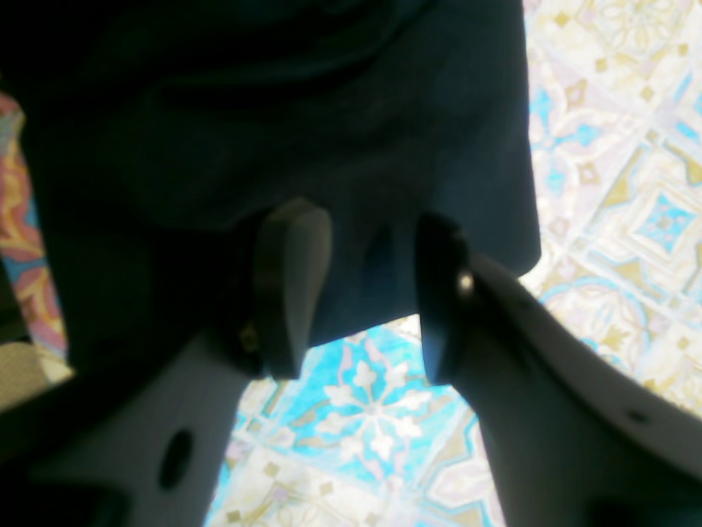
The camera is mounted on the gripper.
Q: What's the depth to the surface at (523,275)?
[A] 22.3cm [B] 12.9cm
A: [A] 22.3cm
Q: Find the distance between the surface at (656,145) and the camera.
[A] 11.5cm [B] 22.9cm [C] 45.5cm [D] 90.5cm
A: [B] 22.9cm
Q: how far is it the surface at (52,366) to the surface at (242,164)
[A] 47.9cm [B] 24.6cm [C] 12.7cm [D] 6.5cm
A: [C] 12.7cm
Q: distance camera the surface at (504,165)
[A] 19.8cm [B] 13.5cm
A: [A] 19.8cm
